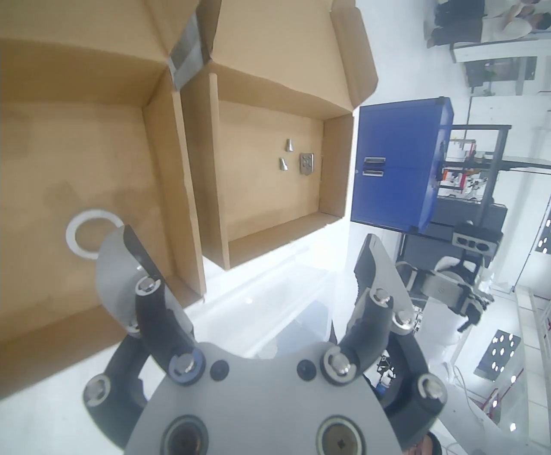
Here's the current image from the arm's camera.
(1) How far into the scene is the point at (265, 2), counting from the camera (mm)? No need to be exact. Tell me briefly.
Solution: Close to 232 mm.
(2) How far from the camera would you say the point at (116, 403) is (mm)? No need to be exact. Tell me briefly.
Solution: Close to 63 mm.
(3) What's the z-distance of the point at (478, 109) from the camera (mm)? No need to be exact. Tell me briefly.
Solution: Roughly 4215 mm.
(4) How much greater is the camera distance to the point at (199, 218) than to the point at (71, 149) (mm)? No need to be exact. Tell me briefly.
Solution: 75 mm more distance.
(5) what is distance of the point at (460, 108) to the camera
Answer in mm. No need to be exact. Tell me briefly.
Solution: Estimated at 4319 mm.
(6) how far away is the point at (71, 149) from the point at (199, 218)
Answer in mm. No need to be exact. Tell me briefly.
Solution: 135 mm or so.
